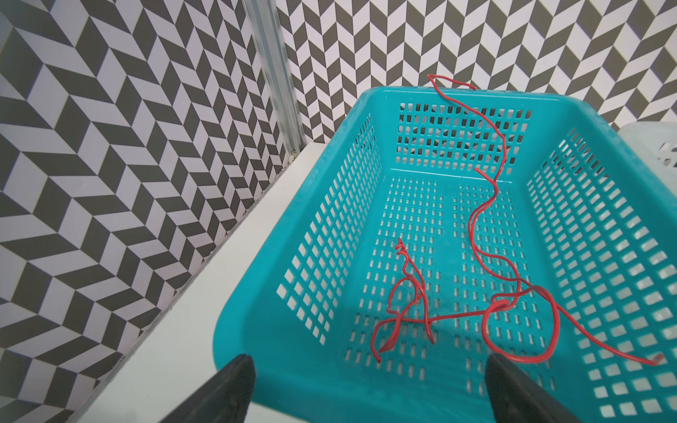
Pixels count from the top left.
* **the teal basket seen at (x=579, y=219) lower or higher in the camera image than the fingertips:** Higher.
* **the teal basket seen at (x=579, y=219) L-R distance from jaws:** Right: 0.222 m.
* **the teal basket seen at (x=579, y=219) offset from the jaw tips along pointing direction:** 0.156 m.
